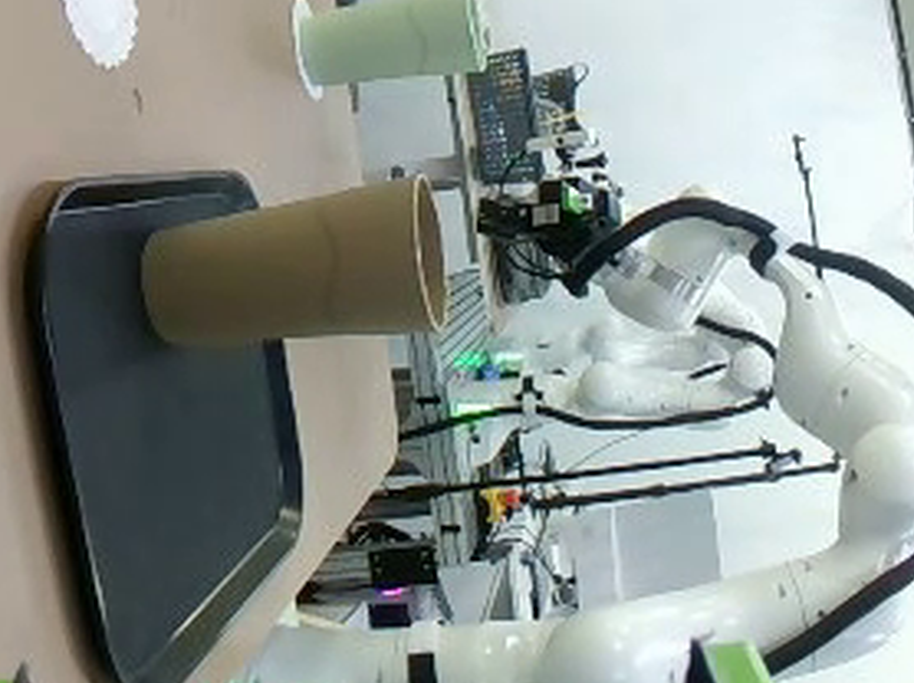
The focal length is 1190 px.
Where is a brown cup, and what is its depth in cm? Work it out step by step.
Position in the image: (346, 261)
Edge pixels: (284, 204), (301, 337)
Size in the image = sqrt((301 - 284)**2 + (337 - 204)**2) = 134 px
True size ~ 7.1 cm
Distance = focal length * true size / size in the image = 1190 * 7.1 / 134 = 63.1 cm
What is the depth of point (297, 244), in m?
0.609
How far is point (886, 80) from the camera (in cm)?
356.6
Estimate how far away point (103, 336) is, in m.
0.588
